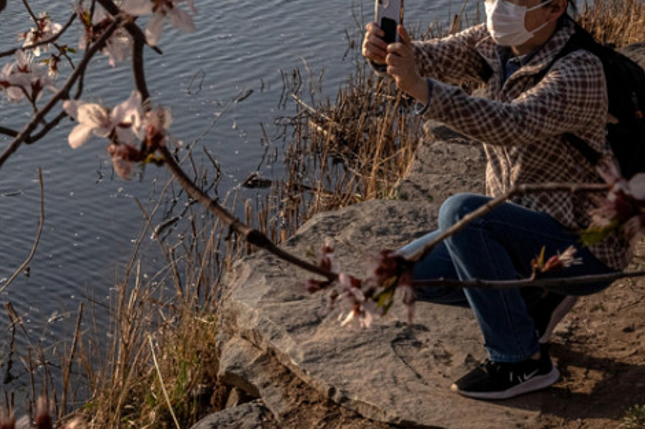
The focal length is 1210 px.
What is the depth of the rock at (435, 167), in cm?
505.3
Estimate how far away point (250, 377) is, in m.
3.649
